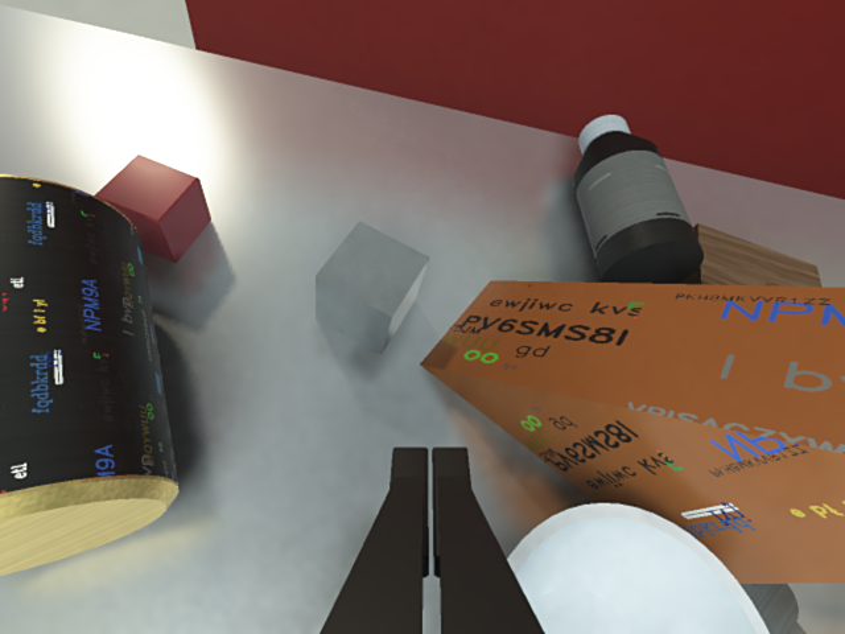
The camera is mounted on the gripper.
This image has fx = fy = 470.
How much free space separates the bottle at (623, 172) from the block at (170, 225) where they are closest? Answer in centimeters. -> 20.4 centimeters
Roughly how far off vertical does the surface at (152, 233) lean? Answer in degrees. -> 0 deg
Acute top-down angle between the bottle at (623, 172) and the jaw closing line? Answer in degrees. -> 87 deg
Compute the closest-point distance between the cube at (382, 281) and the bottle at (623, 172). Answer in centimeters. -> 10.0 centimeters
